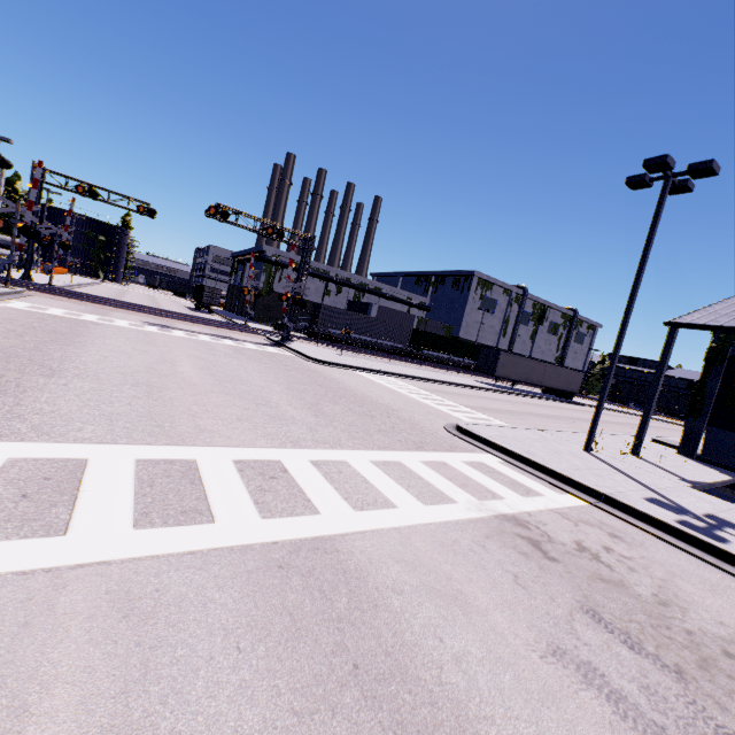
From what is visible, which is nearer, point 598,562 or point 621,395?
point 598,562

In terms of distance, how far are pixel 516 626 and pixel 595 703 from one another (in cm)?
82

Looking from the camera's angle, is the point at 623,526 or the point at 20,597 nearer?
the point at 20,597

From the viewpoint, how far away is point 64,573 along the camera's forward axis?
10.5 ft

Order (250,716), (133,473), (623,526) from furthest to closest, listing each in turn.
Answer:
(623,526)
(133,473)
(250,716)

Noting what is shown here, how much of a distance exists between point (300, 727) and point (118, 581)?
6.51ft

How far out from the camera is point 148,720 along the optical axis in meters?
2.27

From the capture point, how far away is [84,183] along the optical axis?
97.8 feet

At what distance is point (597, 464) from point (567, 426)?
34.1 feet

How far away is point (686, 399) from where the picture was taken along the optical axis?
60375 millimetres

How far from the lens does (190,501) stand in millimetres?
4723

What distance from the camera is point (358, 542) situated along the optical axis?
15.4ft

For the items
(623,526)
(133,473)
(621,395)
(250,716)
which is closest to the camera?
(250,716)

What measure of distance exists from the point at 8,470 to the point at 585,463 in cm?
1301

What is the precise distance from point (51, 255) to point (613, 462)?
322 ft

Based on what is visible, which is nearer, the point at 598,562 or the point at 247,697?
the point at 247,697

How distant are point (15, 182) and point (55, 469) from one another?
98043 millimetres

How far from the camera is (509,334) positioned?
66688 millimetres

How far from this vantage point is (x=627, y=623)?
14.3 ft

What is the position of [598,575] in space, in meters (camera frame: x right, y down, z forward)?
(3.33, 3.00, 5.28)

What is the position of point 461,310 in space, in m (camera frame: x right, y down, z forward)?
(15.26, -9.27, 59.91)

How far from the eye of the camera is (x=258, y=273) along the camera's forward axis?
54469 mm

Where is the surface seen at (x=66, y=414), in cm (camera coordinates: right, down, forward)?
(-533, 82, 649)
